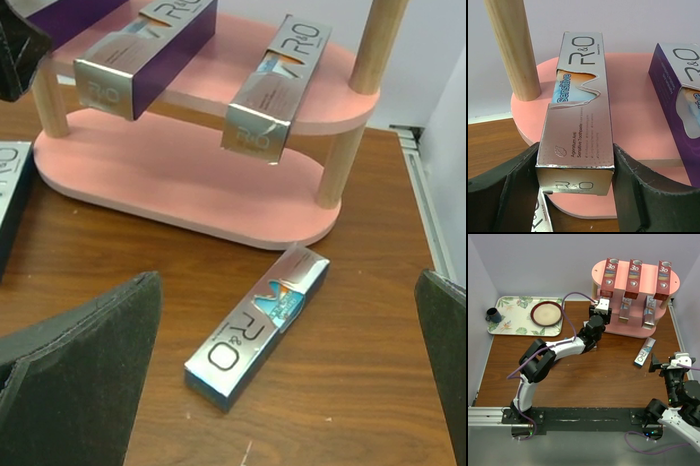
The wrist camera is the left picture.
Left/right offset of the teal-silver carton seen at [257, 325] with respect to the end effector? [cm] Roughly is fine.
The left-right offset of the teal-silver carton seen at [257, 325] with respect to the end effector is 3 cm left.
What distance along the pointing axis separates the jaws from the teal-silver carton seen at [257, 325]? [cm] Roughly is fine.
Looking down the gripper's axis, the fingertips are behind the teal-silver carton seen at [257, 325] by 12 cm.
